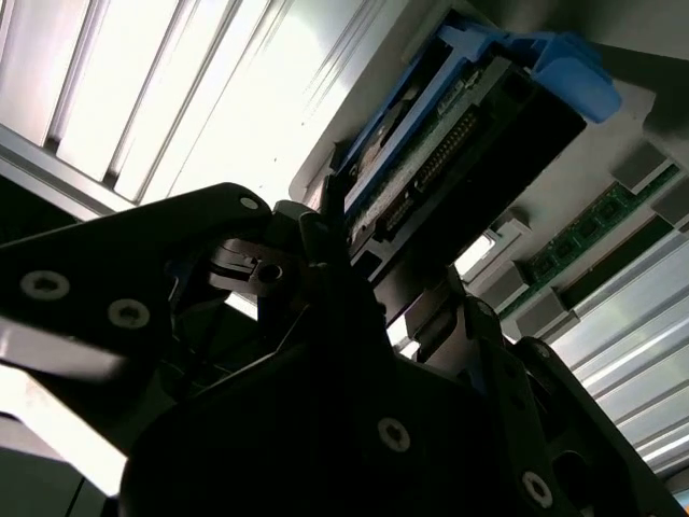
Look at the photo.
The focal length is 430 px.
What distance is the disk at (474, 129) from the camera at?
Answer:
About 9.5 cm.
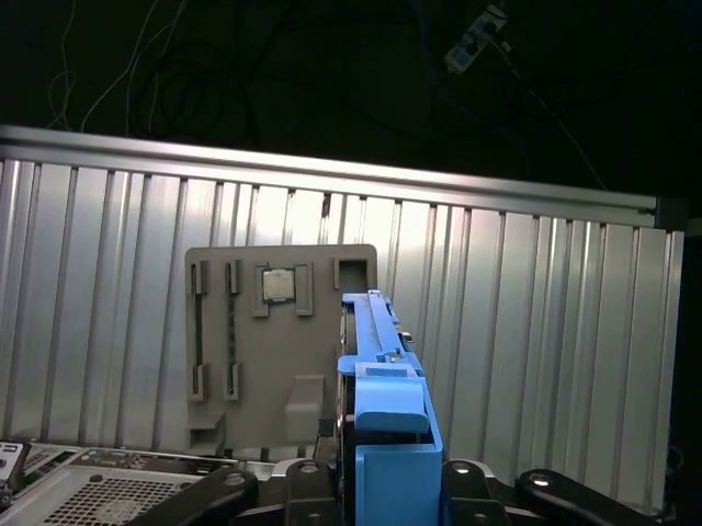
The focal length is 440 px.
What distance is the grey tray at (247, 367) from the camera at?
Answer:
About 46.6 cm.
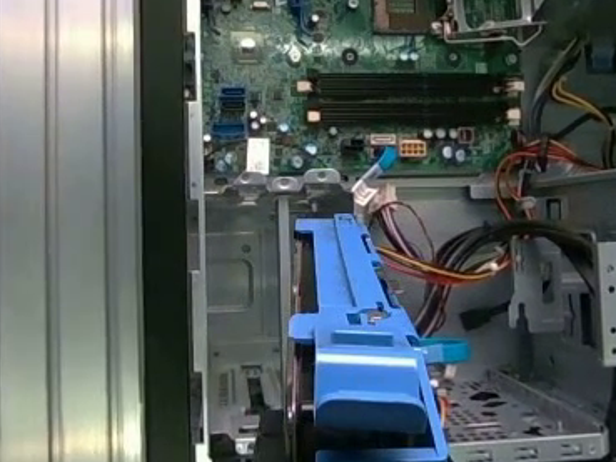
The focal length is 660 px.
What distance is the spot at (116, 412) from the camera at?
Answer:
About 45.8 cm.
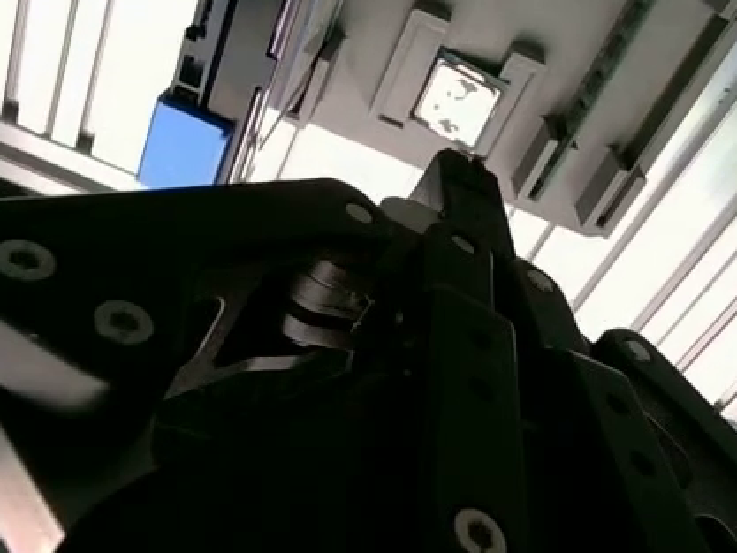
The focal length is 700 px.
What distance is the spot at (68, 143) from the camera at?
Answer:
About 37.5 cm.
